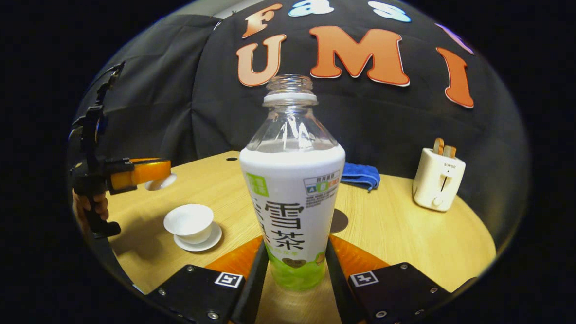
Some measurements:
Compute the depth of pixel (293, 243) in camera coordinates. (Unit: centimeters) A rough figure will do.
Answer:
8 centimeters
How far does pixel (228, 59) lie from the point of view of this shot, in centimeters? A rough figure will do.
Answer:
56 centimeters
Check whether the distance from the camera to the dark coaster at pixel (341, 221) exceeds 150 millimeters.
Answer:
yes
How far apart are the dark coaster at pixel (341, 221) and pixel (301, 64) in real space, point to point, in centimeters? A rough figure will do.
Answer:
56 centimeters
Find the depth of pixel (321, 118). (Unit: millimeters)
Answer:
500 millimeters
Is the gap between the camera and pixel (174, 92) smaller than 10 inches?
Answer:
no
